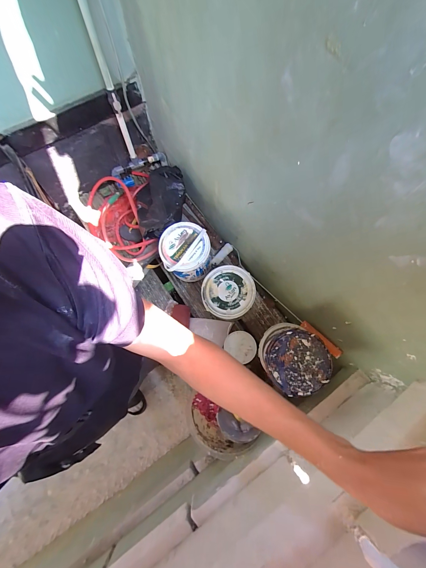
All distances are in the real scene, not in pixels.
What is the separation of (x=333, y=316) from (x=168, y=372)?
3.492 ft

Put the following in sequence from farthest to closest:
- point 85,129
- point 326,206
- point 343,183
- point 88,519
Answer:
point 88,519
point 85,129
point 326,206
point 343,183

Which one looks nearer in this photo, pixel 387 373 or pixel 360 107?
pixel 360 107

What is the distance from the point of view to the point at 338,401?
67.1 cm

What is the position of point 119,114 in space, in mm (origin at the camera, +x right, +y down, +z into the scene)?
(-315, -568, 824)

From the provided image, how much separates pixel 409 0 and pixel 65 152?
3.302 feet

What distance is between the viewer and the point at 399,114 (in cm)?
28.1

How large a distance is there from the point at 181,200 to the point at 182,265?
0.279m

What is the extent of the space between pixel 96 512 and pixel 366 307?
1574 mm

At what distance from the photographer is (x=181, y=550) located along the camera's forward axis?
0.569 metres

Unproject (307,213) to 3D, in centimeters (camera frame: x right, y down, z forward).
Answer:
(20.1, -15.0, 52.5)

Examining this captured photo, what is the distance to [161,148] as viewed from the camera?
105.9 centimetres

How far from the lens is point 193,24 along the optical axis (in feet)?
1.793

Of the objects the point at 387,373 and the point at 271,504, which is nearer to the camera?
the point at 271,504

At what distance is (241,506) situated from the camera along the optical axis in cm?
55.8

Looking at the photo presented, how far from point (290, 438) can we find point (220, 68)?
84.3 centimetres

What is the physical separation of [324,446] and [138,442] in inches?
53.90

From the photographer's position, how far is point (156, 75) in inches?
30.80

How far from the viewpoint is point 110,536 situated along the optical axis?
81.9 cm

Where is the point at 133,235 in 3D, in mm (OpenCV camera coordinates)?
(-350, -212, 1075)

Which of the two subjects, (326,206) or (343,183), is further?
(326,206)

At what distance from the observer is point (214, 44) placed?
1.930ft

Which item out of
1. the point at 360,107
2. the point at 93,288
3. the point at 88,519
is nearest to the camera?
the point at 93,288
